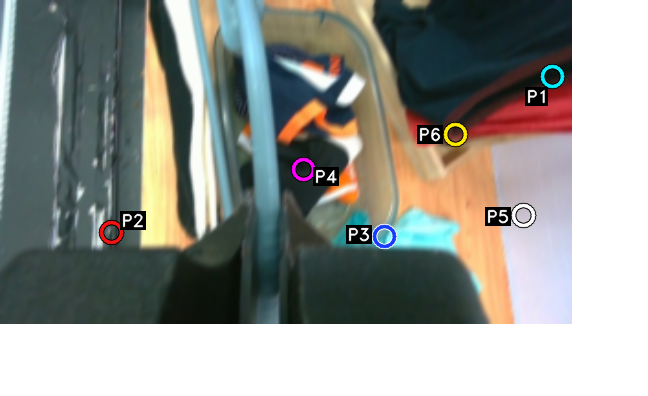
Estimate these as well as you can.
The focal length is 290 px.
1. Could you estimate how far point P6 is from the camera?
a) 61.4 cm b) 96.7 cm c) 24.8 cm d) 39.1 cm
d) 39.1 cm
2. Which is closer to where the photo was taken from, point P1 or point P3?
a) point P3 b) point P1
b) point P1
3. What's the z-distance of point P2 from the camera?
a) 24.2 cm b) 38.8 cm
b) 38.8 cm
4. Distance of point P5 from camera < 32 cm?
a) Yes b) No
b) No
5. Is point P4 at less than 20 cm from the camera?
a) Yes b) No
b) No
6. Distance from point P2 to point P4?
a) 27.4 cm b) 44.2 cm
a) 27.4 cm
